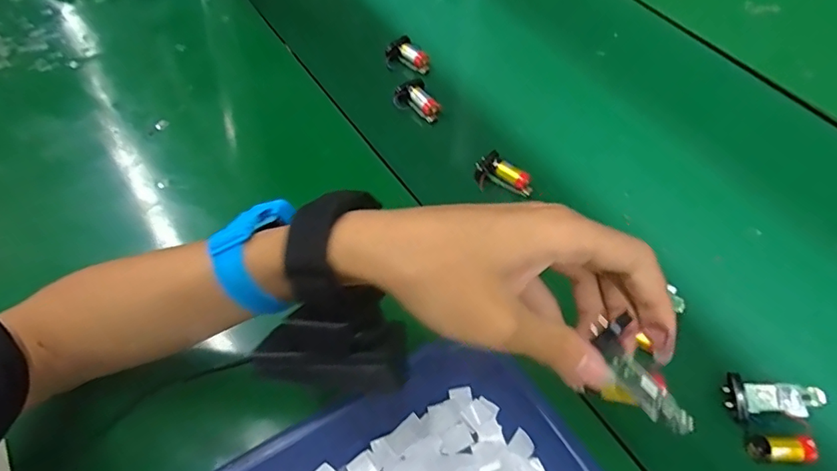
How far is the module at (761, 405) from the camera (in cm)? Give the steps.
Endpoints: (723, 402), (827, 402)
Real size ≈ 7.0 cm
Size in pixels = 827 − 723 = 104 px
Focal length ≈ 520 px
Depth = focal length × real size / size in pixels = 520 × 7.0 / 104 = 35.0 cm
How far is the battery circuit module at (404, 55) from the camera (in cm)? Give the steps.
Endpoints: (385, 56), (429, 56)
Real size ≈ 4.9 cm
Size in pixels = 429 − 385 = 44 px
Depth = focal length × real size / size in pixels = 520 × 4.9 / 44 = 57.9 cm
